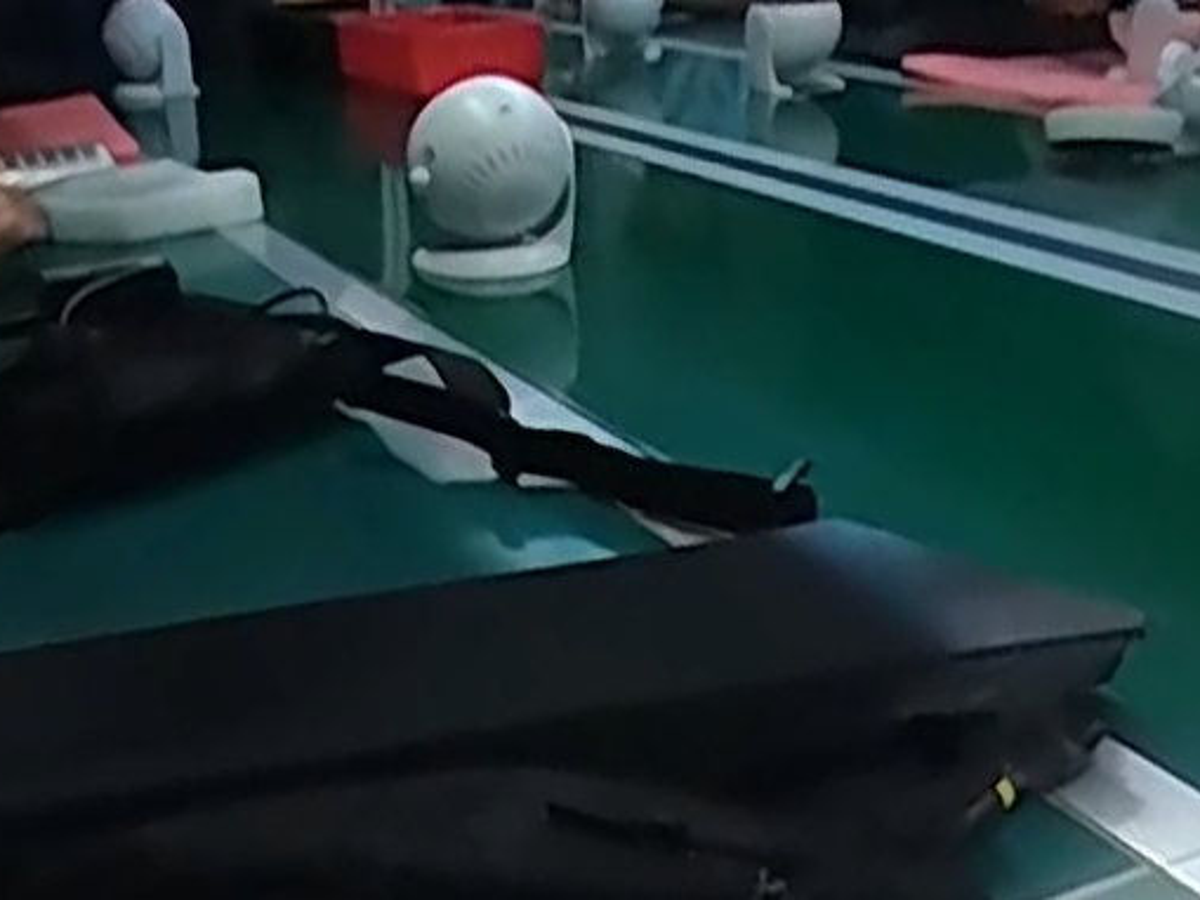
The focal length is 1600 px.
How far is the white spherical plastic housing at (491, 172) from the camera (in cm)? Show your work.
Edges: (491, 74), (491, 297)
Real size ≈ 15.9 cm
Size in pixels = 297 − 74 = 223 px
Depth = focal length × real size ÷ size in pixels = 1600 × 15.9 ÷ 223 = 114.1 cm
